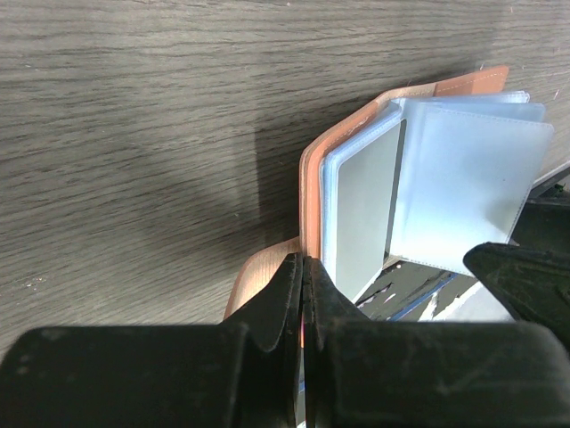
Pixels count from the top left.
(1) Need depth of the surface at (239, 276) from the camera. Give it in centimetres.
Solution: 15.3
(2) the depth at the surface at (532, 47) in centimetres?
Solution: 24.8
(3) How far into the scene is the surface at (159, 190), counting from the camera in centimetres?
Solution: 12.5
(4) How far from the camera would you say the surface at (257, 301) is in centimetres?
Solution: 9.5
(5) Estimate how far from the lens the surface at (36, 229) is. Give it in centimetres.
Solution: 10.7
